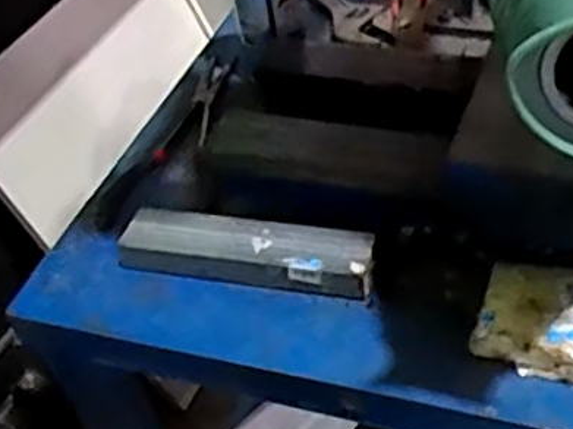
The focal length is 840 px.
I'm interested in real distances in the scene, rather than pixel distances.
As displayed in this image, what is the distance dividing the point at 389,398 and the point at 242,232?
0.612 ft

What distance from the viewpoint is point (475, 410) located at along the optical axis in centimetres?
55.4

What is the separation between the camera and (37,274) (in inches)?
27.37

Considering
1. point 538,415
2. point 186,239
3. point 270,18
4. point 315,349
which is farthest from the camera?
point 270,18

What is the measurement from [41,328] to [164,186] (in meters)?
0.178

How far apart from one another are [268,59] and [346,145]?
0.567 ft

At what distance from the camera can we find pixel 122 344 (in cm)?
64.0

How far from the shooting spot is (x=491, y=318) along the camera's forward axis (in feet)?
1.893

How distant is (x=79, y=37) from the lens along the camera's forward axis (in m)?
1.326

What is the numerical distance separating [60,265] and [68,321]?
61mm

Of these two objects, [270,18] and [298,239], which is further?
[270,18]

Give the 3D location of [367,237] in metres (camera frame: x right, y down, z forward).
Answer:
(0.062, 0.019, 0.648)

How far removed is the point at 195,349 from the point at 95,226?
17.0 cm

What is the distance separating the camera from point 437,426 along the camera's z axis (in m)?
0.576

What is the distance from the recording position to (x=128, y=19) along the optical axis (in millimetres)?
1366

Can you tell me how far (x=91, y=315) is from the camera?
66.0 centimetres

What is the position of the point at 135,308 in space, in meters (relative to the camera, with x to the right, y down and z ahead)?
(-0.120, 0.076, 0.669)

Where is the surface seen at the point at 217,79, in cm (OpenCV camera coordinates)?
(-7.0, -13.6, 89.4)

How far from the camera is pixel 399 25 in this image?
0.956m

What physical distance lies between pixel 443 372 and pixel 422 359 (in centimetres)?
1.8

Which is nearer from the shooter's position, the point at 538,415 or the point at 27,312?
the point at 538,415

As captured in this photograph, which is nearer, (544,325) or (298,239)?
(544,325)

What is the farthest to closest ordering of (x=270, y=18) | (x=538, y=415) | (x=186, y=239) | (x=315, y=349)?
(x=270, y=18) → (x=186, y=239) → (x=315, y=349) → (x=538, y=415)
